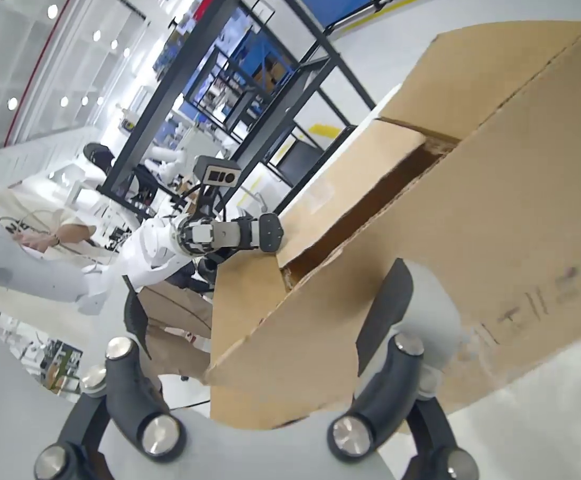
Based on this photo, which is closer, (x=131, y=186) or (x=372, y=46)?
(x=131, y=186)

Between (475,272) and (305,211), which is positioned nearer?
(475,272)

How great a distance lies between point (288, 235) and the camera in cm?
40.5

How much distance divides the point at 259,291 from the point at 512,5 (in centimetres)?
227.8

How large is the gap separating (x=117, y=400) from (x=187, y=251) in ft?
1.265

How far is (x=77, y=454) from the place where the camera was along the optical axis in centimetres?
5.5

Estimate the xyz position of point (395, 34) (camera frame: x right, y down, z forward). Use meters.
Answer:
(0.963, -1.875, 2.405)

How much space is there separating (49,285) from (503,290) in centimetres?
68.5

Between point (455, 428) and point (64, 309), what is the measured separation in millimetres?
1014

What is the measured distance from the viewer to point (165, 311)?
0.935m

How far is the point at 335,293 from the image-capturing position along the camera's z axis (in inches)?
4.92

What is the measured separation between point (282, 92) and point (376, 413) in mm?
1170

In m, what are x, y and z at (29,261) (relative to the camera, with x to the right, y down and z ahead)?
(-0.497, 0.041, 0.433)

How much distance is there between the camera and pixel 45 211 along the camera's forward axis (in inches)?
31.66

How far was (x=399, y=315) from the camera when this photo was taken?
8.0 centimetres

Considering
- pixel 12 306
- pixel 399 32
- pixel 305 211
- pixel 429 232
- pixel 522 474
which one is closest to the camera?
pixel 429 232

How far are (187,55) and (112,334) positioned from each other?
2.805 feet

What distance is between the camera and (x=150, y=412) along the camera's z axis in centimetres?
5.8

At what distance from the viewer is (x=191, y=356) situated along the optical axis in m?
1.030

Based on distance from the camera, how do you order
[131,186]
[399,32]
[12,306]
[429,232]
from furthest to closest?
[399,32] → [131,186] → [12,306] → [429,232]

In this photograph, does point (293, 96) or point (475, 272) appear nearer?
point (475, 272)

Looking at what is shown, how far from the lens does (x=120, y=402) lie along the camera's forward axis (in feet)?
0.195

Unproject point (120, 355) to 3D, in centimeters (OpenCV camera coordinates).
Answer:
(-5.0, 3.4, 6.9)
